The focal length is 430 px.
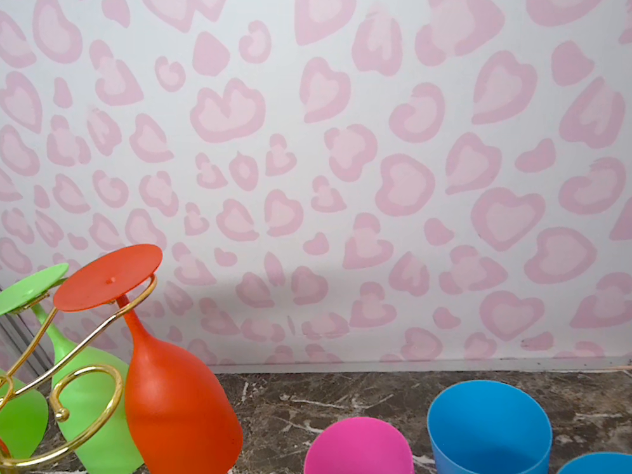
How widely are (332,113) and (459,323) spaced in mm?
313

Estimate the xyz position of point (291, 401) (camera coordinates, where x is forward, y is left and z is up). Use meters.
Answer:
(0.599, 0.038, -0.228)

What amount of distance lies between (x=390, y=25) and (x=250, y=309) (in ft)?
1.335

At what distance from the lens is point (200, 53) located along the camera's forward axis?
0.518 metres

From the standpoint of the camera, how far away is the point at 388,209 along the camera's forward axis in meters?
0.548

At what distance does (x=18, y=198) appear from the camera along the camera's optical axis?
2.193ft

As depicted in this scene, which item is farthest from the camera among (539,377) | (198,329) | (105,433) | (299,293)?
(198,329)

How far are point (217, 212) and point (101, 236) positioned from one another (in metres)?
0.220

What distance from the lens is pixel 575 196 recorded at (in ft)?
1.636

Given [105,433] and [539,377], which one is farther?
[539,377]

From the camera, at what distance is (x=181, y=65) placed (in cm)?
52.8

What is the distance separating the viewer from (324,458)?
1.101 feet

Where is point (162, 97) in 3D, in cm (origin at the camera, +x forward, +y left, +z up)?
(54.9, 19.8, 16.3)

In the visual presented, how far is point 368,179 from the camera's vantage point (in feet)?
1.765

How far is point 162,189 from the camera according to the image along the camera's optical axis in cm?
60.6

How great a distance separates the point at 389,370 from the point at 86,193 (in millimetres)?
522

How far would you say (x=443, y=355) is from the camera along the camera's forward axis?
62.6cm

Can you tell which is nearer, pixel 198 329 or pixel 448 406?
pixel 448 406

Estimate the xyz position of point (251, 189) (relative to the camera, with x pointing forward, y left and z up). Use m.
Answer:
(0.577, 0.090, 0.056)

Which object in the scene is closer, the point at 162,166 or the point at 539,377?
the point at 539,377

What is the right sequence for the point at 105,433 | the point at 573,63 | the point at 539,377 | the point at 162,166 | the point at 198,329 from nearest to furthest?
1. the point at 105,433
2. the point at 573,63
3. the point at 539,377
4. the point at 162,166
5. the point at 198,329

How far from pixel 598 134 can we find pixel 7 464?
0.564 m

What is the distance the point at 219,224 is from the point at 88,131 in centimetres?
21.9
